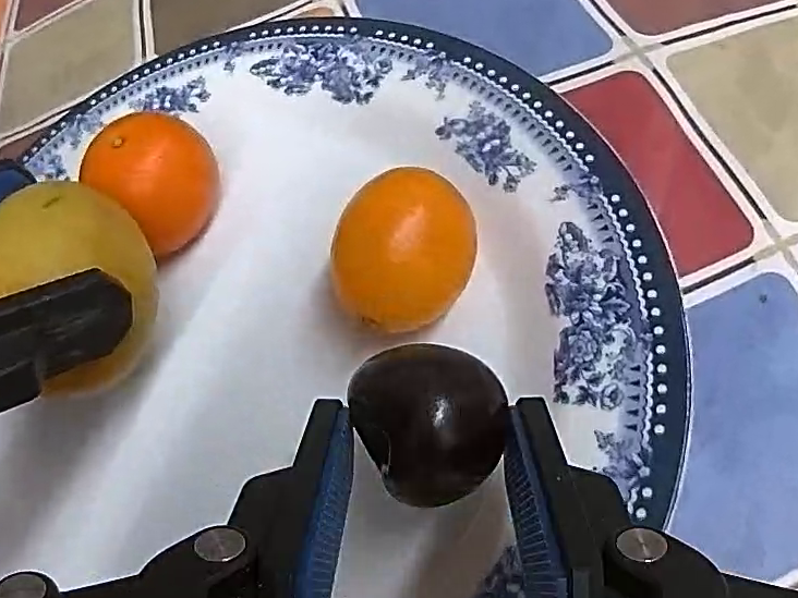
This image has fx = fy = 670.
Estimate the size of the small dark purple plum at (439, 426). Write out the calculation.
Real span ≈ 2.9 cm
Edges: (394, 348), (475, 489)
Apparent span = √((475 − 394)² + (489 − 348)²) = 163 px
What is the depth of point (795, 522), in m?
0.122
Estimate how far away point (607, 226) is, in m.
0.152
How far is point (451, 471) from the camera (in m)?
0.108
